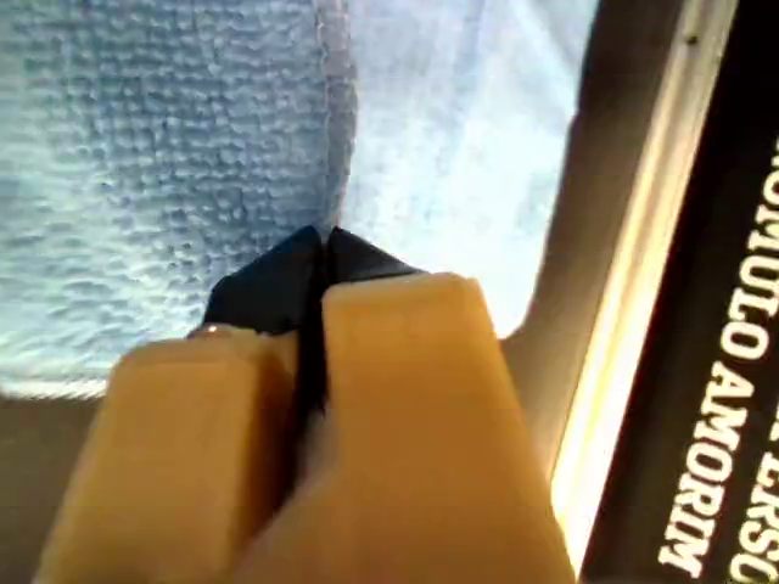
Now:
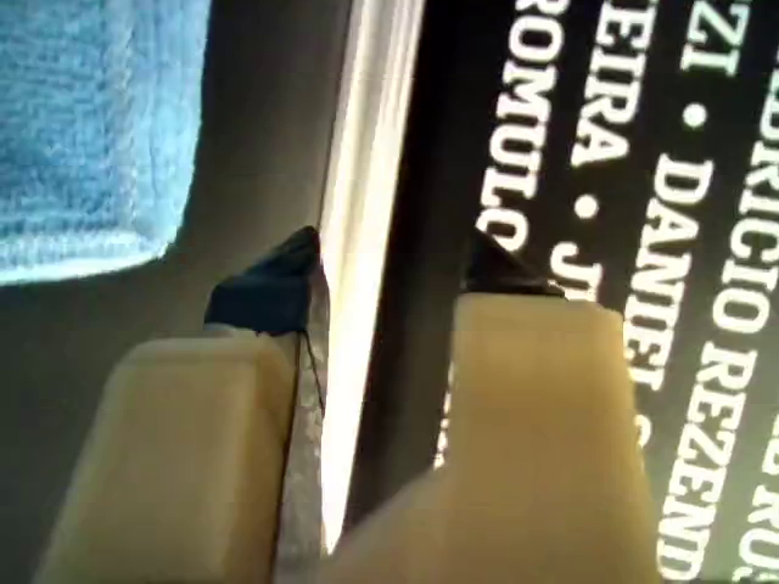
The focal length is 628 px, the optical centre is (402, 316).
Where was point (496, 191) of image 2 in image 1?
[741, 307]
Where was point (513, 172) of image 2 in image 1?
[757, 294]
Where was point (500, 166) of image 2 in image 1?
[747, 287]
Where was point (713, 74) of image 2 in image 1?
out of view
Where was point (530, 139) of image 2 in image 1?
[774, 268]
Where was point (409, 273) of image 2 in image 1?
[658, 366]
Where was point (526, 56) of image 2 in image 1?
[778, 202]
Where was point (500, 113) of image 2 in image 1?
[751, 246]
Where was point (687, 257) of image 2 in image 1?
out of view
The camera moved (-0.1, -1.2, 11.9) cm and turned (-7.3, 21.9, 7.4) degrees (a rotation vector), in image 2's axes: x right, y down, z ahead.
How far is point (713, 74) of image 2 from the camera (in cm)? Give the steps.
Same point in image 1: out of view, so can't triangulate
Estimated depth: about 31.8 cm
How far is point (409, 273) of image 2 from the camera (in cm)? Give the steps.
Same point in image 1: (658, 366)
Lens distortion: small
Corrected for the turn = (658, 366) rotated by (7.3, -21.9, -7.4) degrees = (404, 268)
Parallax in x = 404 - 409 = -5 px, too small to triangulate
Estimated depth: about 36.7 cm
